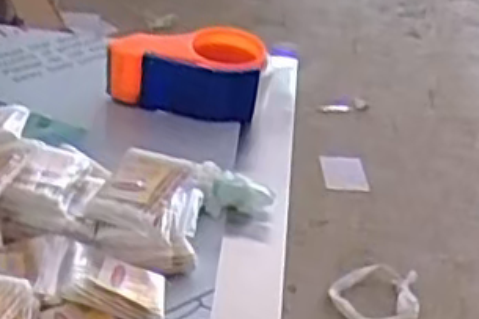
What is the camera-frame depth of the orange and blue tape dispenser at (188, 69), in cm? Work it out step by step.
Opposite edges: (107, 48), (267, 64)
True span across the view ≈ 16.5 cm
Span in the image = √((267 - 107)² + (64 - 48)²) = 161 px
Focal length ≈ 900 px
Distance from the camera = focal length × true span / span in the image = 900 × 16.5 / 161 = 92.2 cm
